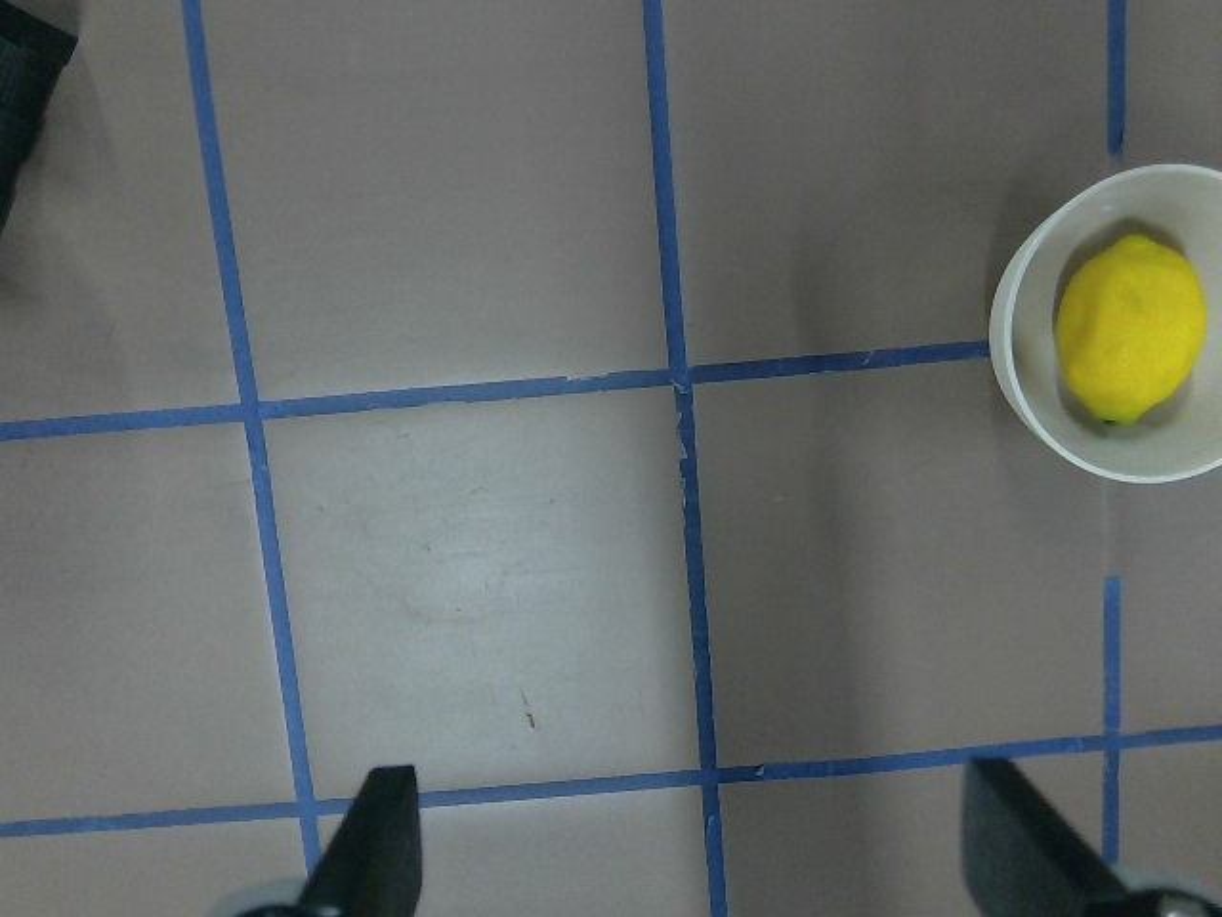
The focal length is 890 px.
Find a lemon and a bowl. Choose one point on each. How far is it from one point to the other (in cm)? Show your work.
Lemon: at (1131, 323), depth: about 43.0 cm
Bowl: at (1165, 201), depth: about 44.0 cm
Offset in the image plane: about 6.7 cm
Depth offset = 44.0 - 43.0 = 1.0 cm
Total distance = sqrt(offset in the image plane^2 + depth offset^2) = sqrt(6.7^2 + 1.0^2) = 6.8 cm
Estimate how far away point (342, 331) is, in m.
0.484
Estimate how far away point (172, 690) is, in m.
0.515
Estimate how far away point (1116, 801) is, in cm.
53.2
